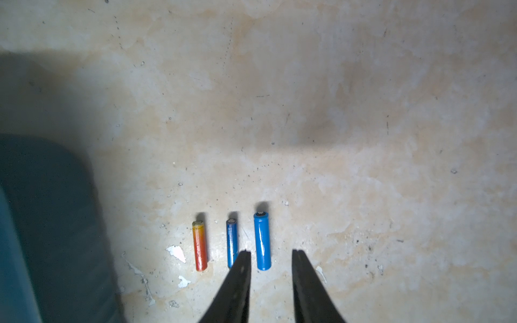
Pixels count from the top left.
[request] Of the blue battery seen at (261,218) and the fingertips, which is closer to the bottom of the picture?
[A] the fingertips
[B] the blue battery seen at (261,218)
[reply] [A]
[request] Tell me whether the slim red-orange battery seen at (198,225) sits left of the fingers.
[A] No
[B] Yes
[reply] [B]
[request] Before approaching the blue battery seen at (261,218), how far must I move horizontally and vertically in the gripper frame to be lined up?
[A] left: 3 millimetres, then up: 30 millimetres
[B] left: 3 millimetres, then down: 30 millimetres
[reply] [B]
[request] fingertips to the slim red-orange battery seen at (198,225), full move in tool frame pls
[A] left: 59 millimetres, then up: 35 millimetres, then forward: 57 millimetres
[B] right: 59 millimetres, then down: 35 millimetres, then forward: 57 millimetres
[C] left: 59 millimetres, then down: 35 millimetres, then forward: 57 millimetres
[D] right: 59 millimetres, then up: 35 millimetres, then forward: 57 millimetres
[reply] [C]
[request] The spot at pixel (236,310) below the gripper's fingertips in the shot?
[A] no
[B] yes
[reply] [B]
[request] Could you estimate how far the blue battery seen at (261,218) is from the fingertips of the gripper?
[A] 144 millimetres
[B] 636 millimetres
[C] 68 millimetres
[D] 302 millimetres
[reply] [C]
